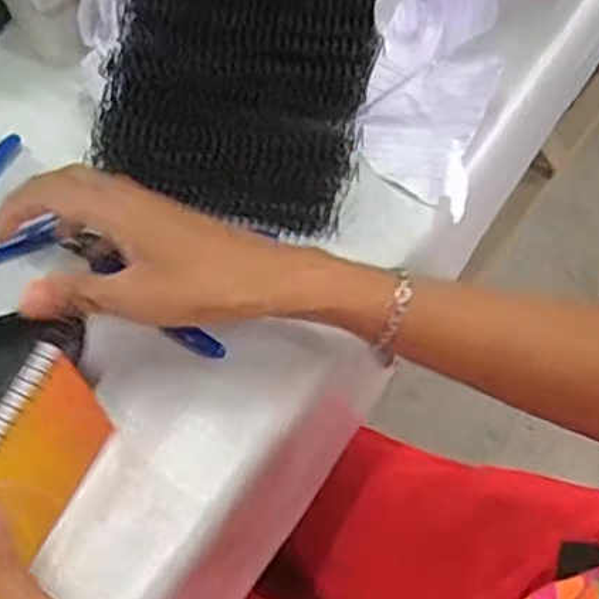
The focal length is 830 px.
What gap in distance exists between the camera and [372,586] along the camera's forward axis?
595mm

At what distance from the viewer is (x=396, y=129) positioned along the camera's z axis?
0.529 metres

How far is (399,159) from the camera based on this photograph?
0.516 m

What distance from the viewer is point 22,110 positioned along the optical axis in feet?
1.746

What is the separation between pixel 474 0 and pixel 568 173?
906mm

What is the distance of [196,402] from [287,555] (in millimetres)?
239

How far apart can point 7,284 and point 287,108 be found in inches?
7.68

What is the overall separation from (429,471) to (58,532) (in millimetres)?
298

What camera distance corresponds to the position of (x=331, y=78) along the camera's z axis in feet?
1.674

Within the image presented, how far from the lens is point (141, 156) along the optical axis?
49.0cm

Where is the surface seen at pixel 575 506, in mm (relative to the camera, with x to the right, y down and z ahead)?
(181, 135, 573)

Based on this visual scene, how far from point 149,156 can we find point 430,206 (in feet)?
0.563

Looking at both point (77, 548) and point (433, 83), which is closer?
point (77, 548)

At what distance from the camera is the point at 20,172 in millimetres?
510

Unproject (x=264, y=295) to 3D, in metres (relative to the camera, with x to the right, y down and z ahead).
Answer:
(-0.016, -0.002, 0.383)

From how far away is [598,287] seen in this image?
140.4cm

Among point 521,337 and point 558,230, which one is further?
point 558,230

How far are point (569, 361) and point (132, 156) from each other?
0.270 metres

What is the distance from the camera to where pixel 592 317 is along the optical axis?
1.303 ft

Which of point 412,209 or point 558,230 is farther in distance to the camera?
point 558,230

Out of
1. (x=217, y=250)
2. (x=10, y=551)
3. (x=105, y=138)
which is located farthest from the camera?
(x=105, y=138)

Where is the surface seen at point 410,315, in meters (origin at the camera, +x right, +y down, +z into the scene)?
(0.051, 0.007, 0.391)

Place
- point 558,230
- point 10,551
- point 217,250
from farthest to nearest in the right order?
point 558,230 → point 217,250 → point 10,551
